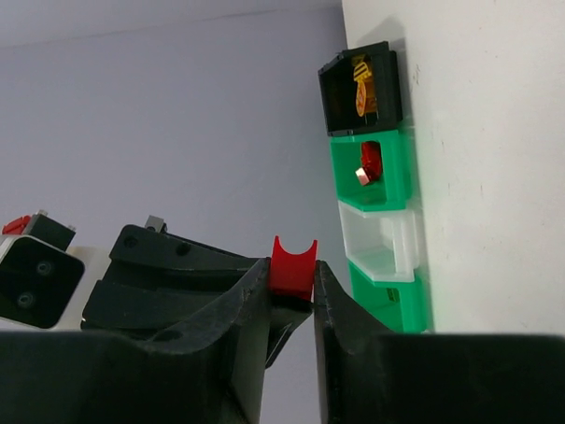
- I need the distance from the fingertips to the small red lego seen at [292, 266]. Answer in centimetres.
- 1.3 cm
